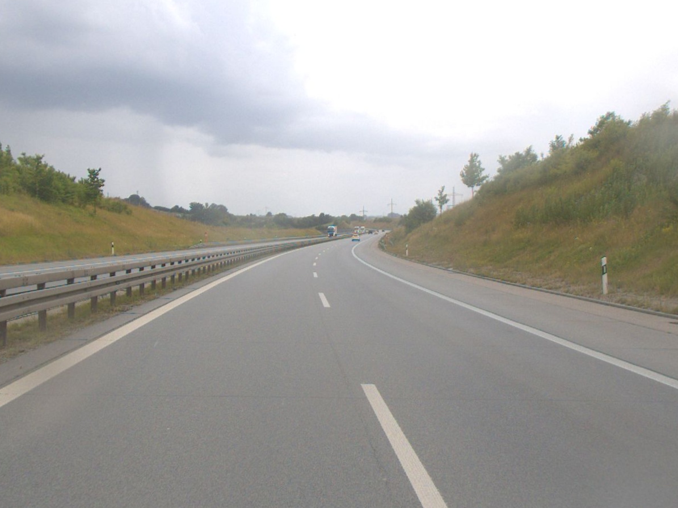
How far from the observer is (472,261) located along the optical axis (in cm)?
5127

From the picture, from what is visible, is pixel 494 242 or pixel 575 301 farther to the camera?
pixel 494 242

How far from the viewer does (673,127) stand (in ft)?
198

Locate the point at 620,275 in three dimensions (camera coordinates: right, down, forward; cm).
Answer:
(899, 67, 2937)

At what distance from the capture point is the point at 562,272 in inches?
1383

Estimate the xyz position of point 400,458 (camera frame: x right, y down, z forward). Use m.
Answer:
(0.44, 1.38, 6.52)

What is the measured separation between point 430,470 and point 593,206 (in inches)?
1554

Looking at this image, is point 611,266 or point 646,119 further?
point 646,119

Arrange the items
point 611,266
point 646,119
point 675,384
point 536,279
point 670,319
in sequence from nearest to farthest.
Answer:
1. point 675,384
2. point 670,319
3. point 611,266
4. point 536,279
5. point 646,119

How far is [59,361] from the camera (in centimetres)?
1133

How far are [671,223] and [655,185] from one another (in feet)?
27.6

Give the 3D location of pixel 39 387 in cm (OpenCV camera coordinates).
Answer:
(-308, 131, 938)

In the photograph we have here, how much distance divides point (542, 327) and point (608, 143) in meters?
55.7

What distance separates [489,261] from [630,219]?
1184cm

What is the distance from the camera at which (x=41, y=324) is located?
15301 mm

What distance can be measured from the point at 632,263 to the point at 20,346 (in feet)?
74.0

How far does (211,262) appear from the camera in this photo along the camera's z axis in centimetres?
4029

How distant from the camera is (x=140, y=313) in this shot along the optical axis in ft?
62.0

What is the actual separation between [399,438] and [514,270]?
34392mm

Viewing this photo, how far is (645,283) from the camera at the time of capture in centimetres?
2673

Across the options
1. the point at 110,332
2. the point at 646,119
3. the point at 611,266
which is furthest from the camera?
the point at 646,119

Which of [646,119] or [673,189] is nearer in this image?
[673,189]

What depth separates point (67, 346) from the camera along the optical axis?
1298 centimetres
